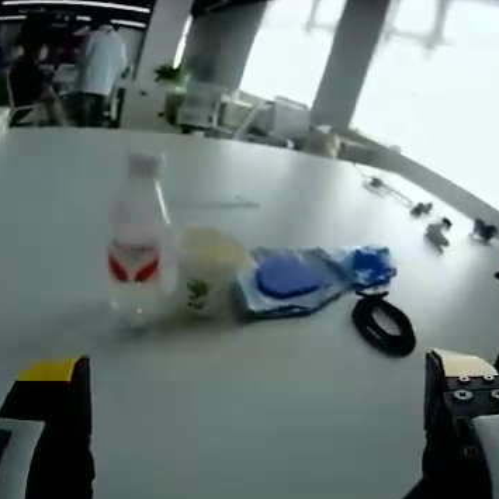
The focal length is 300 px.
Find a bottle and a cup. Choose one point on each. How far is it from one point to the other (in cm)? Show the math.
Bottle: pixel (141, 224), depth ≈ 23.3 cm
Cup: pixel (212, 257), depth ≈ 30.3 cm
Gap in the image plane ≈ 6.1 cm
Depth gap = 30.3 - 23.3 = 7.0 cm
Straight-line distance = √(gap in the image plane² + depth gap²) = √(6.1² + 7.0²) = 9.3 cm
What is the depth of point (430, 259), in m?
0.69
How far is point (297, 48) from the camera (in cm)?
333.6
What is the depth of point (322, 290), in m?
0.43
